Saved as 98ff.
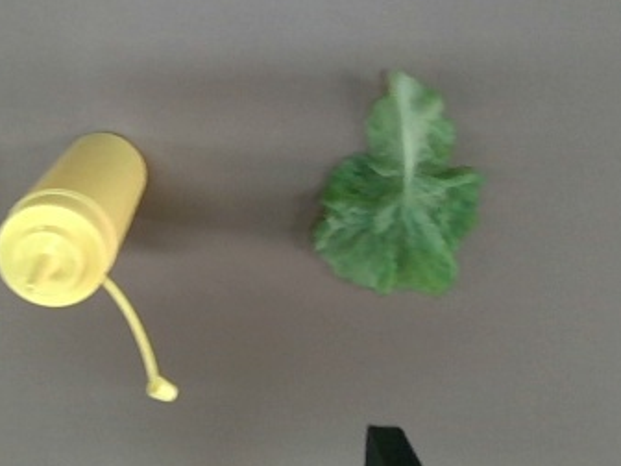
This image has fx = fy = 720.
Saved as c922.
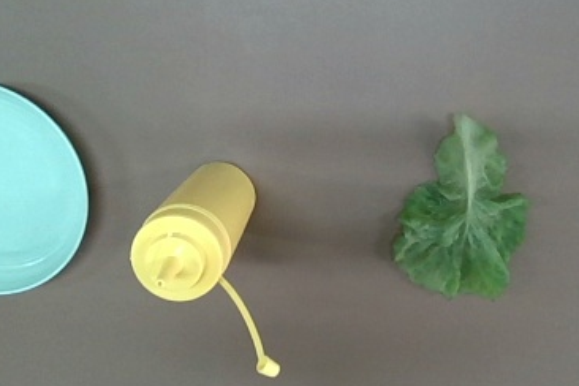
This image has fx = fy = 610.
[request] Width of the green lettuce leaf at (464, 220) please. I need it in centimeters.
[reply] roughly 10.9 cm
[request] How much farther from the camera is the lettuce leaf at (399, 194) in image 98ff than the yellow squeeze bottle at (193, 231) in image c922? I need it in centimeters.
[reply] 11.5 cm
